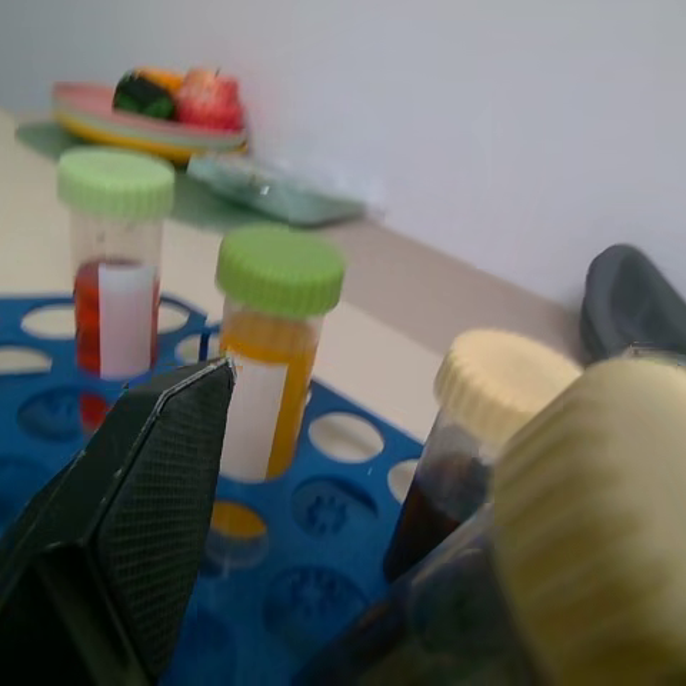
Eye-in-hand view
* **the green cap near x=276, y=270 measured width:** 34 millimeters
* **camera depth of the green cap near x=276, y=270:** 149 millimeters
